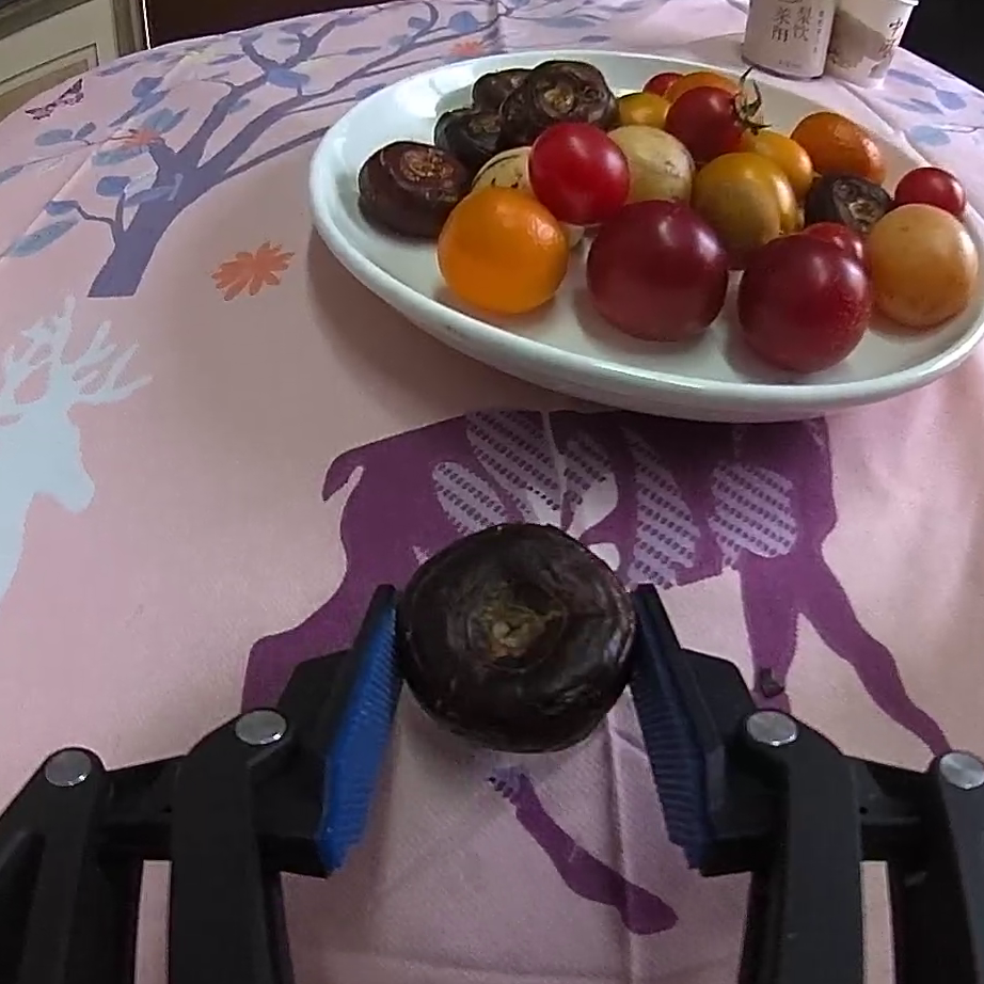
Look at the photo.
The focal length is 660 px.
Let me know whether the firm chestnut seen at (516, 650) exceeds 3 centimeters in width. Yes.
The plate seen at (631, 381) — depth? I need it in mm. ~139 millimeters.
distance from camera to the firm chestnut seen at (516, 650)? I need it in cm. ~10.4 centimeters.
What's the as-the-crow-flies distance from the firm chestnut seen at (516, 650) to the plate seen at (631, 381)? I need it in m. ~0.064 meters.
